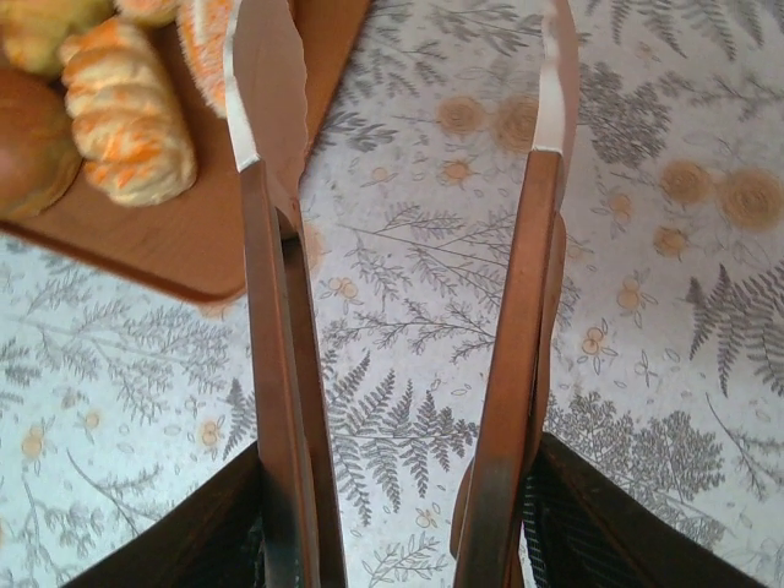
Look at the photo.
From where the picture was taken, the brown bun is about 28.3 cm away.
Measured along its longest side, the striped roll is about 11.1 cm.
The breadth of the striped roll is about 6.2 cm.
